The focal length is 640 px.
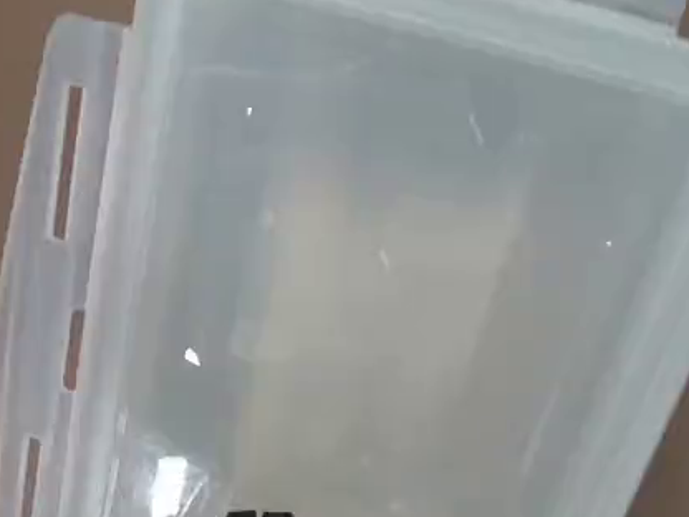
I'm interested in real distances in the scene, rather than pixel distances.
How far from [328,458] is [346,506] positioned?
2.4cm

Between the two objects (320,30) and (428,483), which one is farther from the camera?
(428,483)

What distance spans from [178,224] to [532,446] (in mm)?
171

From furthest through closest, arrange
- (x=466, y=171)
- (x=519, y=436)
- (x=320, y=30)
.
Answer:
(x=519, y=436)
(x=466, y=171)
(x=320, y=30)

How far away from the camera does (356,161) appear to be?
0.791 feet

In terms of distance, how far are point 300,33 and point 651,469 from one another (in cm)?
25.3

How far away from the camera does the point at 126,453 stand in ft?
0.83

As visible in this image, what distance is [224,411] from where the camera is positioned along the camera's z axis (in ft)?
0.84

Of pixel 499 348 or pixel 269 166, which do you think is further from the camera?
pixel 499 348

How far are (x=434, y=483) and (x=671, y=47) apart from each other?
0.595 ft

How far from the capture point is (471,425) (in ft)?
0.87

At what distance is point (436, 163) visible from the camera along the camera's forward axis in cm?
24.4

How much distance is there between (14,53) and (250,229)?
0.12m

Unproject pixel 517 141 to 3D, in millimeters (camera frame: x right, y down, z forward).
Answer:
(62, -42, 243)

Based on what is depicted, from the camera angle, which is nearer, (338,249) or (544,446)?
(338,249)

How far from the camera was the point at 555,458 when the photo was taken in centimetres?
27.1

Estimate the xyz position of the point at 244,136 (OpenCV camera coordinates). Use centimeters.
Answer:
(-3.6, -4.3, 23.1)

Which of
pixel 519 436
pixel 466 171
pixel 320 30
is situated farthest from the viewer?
pixel 519 436

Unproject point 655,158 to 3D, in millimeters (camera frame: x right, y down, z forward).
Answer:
(109, -35, 238)

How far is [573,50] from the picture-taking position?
19.6 cm

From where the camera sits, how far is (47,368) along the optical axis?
0.922 ft

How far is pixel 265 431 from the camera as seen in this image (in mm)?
258
